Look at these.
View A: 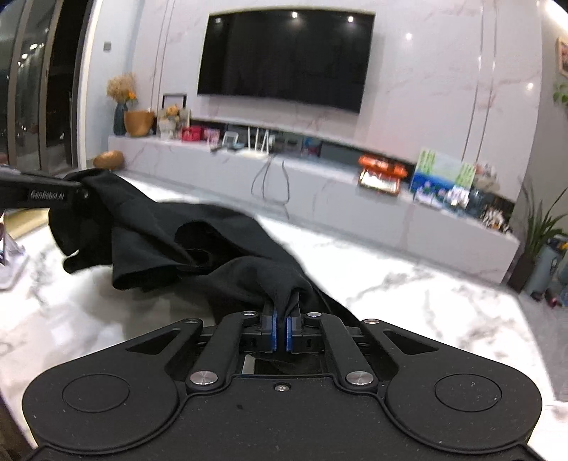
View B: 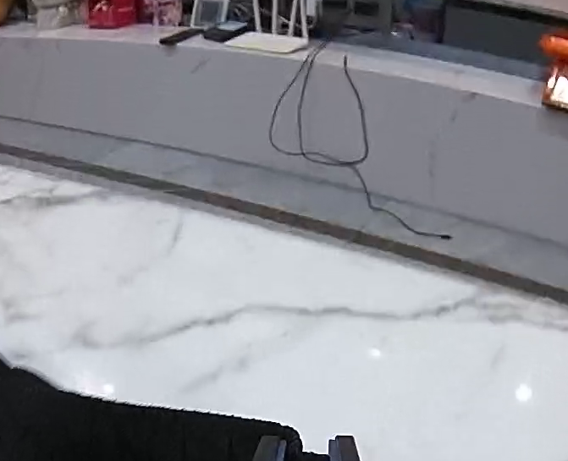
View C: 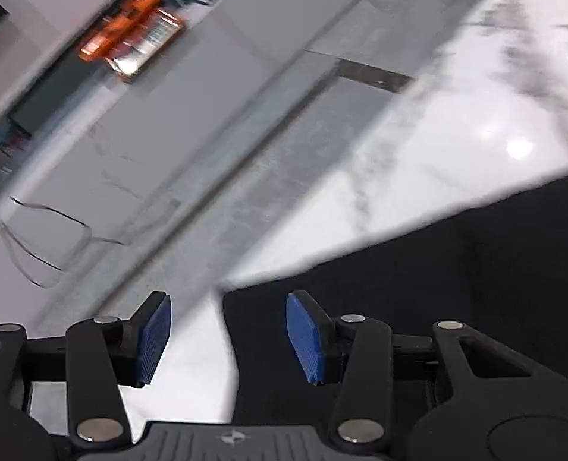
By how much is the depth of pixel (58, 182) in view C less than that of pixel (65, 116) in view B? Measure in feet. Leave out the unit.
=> 2.5
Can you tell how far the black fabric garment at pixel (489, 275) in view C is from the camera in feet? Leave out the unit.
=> 0.7
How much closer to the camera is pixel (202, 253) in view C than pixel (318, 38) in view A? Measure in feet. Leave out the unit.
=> 0.7
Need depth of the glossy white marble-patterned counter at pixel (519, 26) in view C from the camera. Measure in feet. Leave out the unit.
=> 0.9
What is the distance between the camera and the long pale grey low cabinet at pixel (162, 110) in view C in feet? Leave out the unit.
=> 3.8
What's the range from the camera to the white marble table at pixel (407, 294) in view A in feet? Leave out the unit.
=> 1.3
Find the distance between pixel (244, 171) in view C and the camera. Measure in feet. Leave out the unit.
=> 3.6
